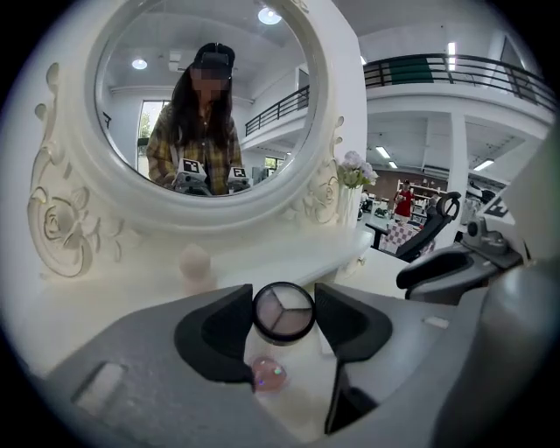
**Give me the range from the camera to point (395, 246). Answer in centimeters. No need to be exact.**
Estimated at 179cm.

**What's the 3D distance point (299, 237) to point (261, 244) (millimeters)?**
I'd say 98mm.

